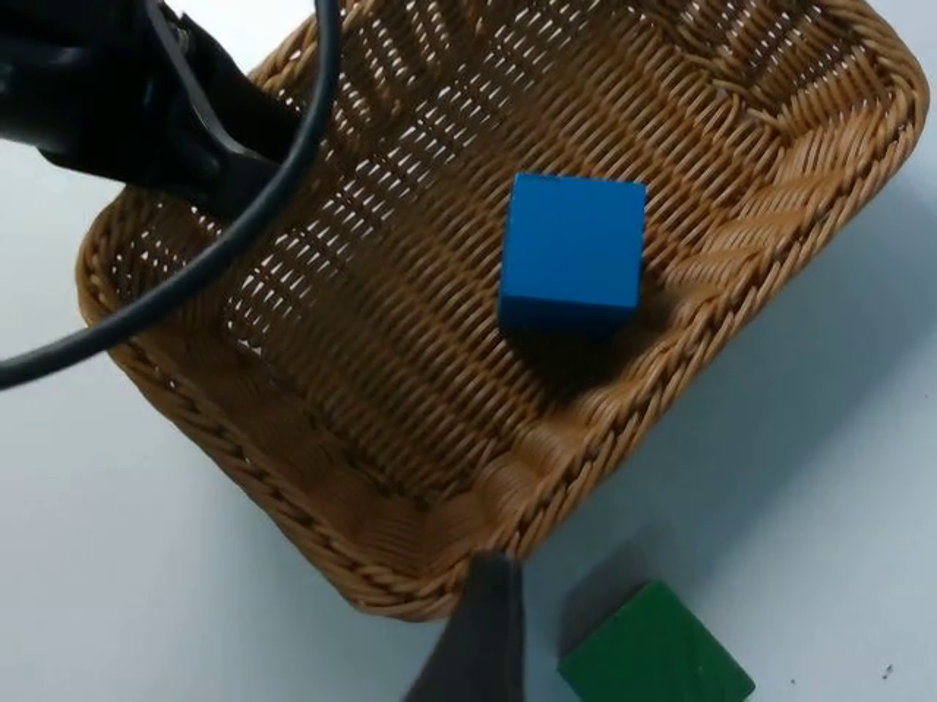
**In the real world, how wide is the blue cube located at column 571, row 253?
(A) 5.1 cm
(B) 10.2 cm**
(A) 5.1 cm

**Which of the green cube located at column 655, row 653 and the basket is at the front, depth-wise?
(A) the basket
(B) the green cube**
(B) the green cube

